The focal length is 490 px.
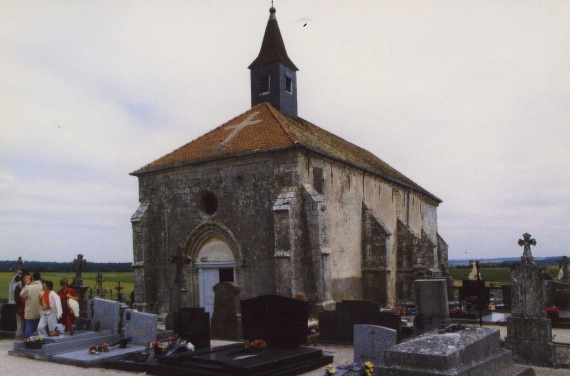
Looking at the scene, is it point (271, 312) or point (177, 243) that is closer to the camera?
point (271, 312)

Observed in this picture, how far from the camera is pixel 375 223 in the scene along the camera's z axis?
1998 cm

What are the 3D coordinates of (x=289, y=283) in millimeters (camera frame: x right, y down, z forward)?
(142, 2970, 15211)

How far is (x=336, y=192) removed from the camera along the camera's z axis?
18.5 metres

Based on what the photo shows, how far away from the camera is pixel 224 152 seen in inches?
699

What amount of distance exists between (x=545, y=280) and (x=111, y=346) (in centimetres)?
968

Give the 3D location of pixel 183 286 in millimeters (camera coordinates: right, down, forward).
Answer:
(-3328, 3222, 15961)

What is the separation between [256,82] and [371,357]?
15319 millimetres

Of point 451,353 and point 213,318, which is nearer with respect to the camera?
point 451,353

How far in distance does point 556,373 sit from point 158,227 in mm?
14361

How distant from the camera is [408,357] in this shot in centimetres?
558

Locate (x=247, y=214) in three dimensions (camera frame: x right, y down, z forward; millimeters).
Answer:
(-1317, 906, 16984)

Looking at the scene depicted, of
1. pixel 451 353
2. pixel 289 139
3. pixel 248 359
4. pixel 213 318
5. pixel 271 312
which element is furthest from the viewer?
pixel 289 139

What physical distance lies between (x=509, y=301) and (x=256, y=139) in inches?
457

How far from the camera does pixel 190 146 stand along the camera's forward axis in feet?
65.7

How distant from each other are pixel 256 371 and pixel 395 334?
2.66 meters

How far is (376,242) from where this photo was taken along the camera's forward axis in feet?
65.3

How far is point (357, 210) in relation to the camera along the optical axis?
20016mm

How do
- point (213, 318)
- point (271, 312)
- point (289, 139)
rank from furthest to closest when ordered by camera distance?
point (289, 139) > point (213, 318) > point (271, 312)

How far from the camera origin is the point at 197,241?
1819 cm

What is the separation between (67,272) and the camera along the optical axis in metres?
58.1

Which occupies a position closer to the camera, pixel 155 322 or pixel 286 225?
pixel 155 322

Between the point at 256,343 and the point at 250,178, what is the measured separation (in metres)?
7.79
